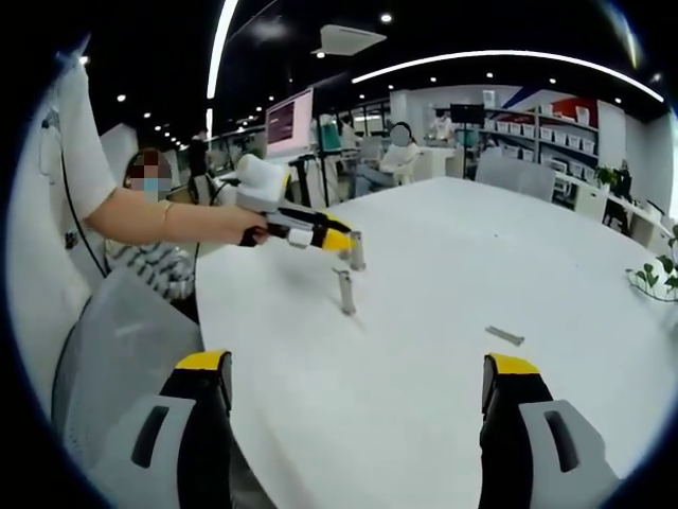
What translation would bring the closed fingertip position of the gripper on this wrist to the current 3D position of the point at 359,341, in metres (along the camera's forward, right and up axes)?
(0.125, 0.007, -0.036)

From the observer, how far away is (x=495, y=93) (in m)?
3.253

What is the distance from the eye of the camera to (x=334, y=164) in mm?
2247

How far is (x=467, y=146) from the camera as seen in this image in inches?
126.75

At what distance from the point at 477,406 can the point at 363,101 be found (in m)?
6.543

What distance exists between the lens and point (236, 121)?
13.877 feet

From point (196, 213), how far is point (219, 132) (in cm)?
571.5

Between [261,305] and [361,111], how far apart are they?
6.322 meters

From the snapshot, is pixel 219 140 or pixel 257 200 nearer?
pixel 257 200

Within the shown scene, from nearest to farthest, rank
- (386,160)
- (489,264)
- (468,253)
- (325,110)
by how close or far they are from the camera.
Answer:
(489,264) < (468,253) < (325,110) < (386,160)

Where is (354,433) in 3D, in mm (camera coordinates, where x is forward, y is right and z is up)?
(155, 4, -154)

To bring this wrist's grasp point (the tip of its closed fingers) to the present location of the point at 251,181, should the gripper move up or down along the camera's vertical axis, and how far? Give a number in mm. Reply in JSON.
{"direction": "up", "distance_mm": 161}

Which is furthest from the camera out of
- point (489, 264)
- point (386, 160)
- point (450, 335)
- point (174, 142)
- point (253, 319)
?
point (174, 142)

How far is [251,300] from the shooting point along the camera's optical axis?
334 millimetres

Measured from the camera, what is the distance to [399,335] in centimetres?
25.1

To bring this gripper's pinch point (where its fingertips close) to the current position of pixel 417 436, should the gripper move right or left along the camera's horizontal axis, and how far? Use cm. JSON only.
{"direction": "right", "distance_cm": 5.5}

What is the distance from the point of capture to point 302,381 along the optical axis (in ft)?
0.682

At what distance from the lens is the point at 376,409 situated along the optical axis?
0.174m

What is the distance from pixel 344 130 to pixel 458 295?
13.417ft

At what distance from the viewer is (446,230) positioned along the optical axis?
49.0 cm

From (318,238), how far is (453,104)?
403.9 cm

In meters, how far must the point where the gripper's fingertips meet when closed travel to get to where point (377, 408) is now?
0.095

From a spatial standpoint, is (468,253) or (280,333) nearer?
(280,333)

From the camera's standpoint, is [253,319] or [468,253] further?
[468,253]

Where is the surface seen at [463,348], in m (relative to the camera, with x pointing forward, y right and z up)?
(0.219, 0.129, -0.103)

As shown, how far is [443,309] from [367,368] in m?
0.132

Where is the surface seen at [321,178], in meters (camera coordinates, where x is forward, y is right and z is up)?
(2.113, -0.283, 0.786)
